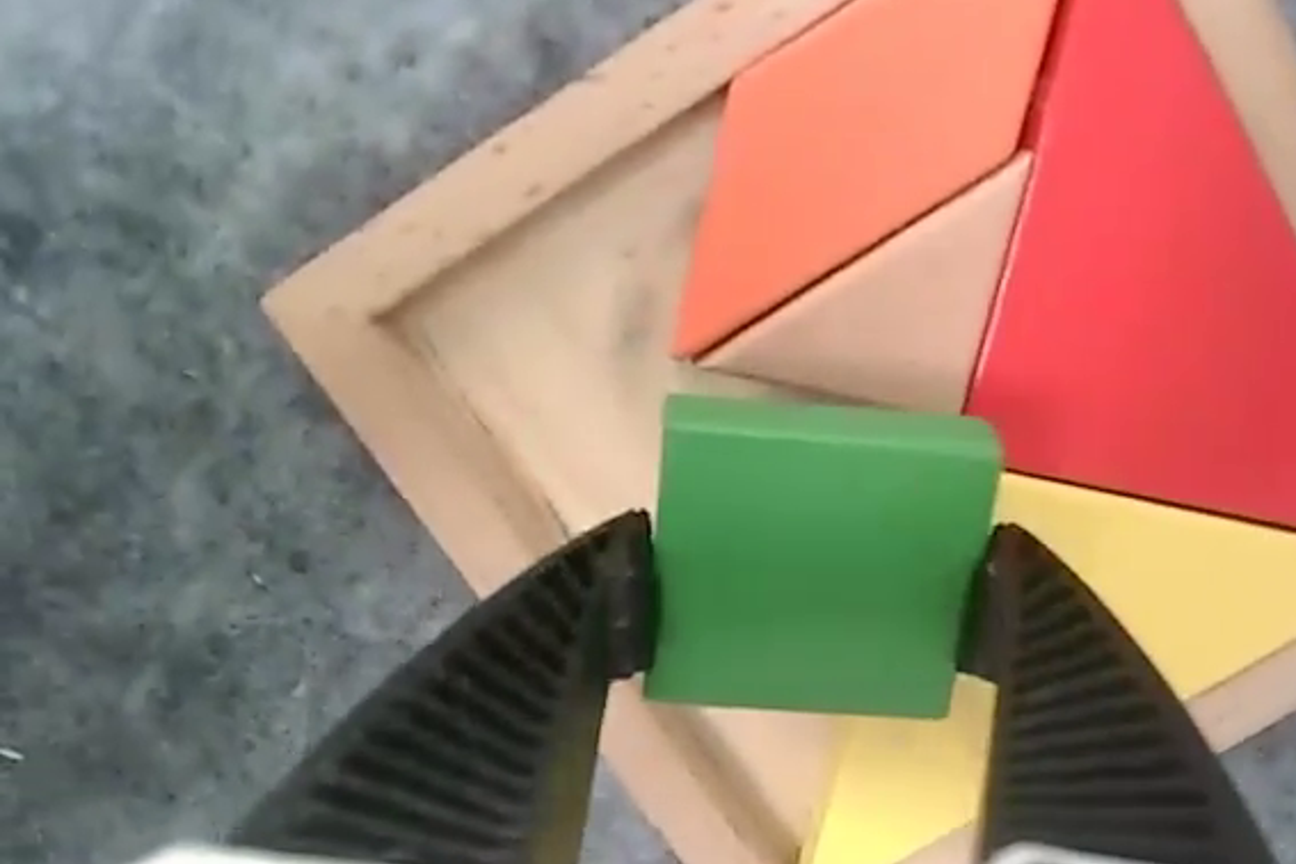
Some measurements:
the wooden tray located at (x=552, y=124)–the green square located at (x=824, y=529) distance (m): 0.06
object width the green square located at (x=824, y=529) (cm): 4
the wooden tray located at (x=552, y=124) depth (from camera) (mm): 124
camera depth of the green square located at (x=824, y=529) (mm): 117
